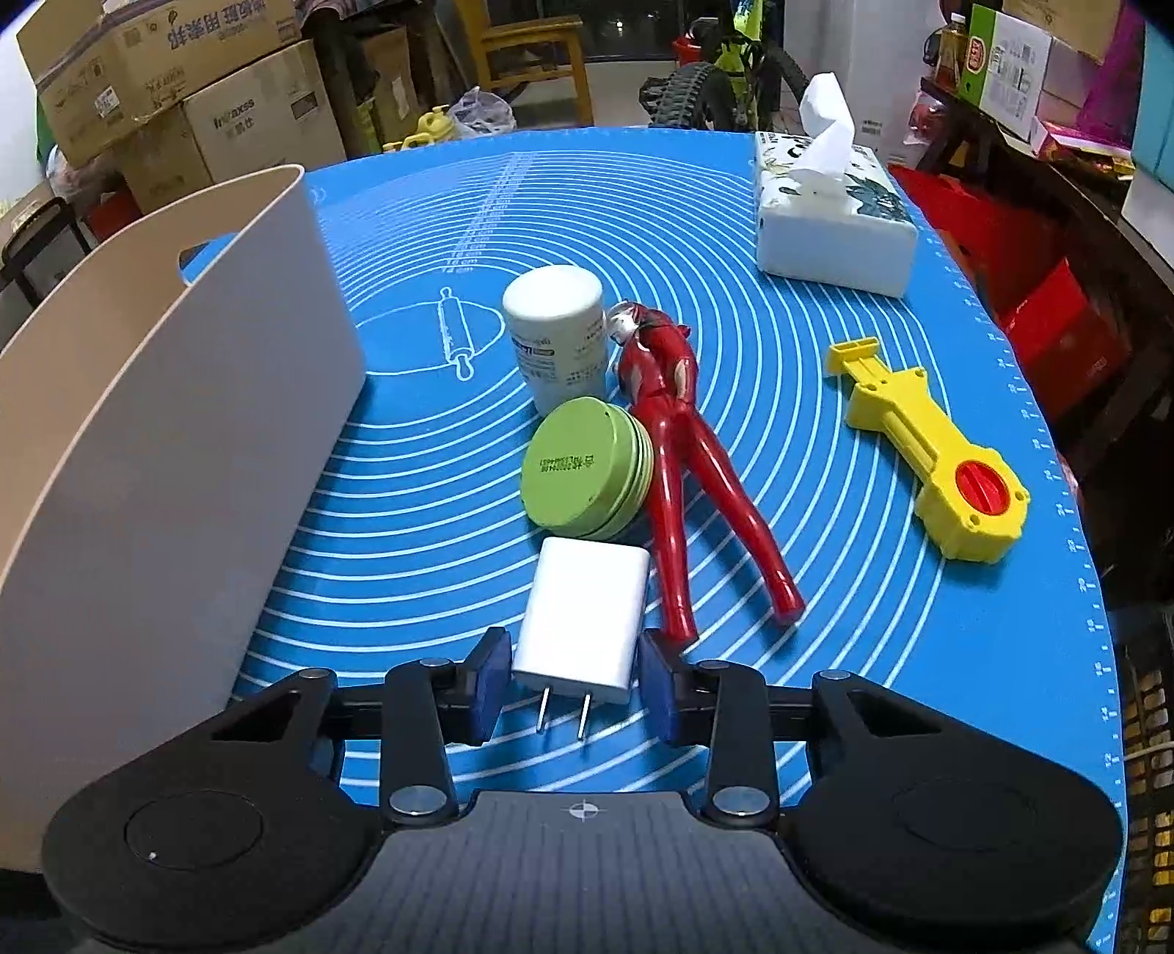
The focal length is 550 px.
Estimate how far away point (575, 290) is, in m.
0.186
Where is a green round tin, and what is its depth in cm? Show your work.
Pixel: (588, 470)
Edge pixels: (566, 537), (607, 403)
Span in the image = √((607 − 566)² + (537 − 403)²) = 140 px
True span ≈ 4.5 cm
Distance = focal length × true span / span in the image = 550 × 4.5 / 140 = 17.7 cm
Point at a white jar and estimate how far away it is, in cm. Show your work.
Pixel: (558, 331)
Edge pixels: (514, 349), (606, 323)
Span in the image = √((606 − 514)² + (349 − 323)²) = 96 px
True span ≈ 3.5 cm
Distance = focal length × true span / span in the image = 550 × 3.5 / 96 = 20.1 cm
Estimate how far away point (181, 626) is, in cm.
13.8
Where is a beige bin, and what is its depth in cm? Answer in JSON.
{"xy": [184, 412], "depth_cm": 13.0}
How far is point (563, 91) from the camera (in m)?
1.844
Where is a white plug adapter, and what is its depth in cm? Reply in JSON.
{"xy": [584, 621], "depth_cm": 16.0}
